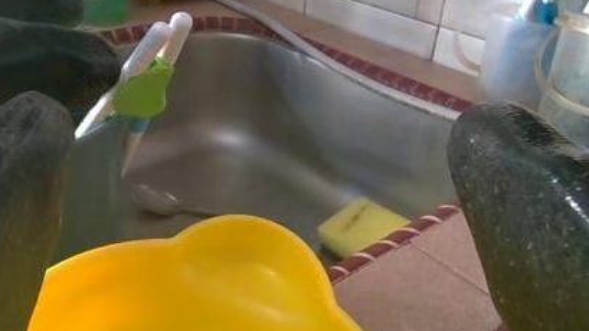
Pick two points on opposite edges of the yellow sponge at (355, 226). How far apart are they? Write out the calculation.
Actual span ~ 7.2 cm
Opposite edges: (324, 245), (387, 209)
Span in pixels = sqrt((387 - 324)**2 + (245 - 209)**2) = 73 px
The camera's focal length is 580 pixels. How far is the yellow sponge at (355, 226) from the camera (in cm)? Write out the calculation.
Depth = focal length * actual span / span in pixels = 580 * 7.2 / 73 = 57.2 cm
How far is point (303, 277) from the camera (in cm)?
19.1
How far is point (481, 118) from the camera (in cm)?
9.3
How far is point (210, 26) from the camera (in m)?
0.701
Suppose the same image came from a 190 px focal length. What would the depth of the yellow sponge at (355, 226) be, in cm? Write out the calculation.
Depth = focal length * actual span / span in pixels = 190 * 7.2 / 73 = 18.7 cm
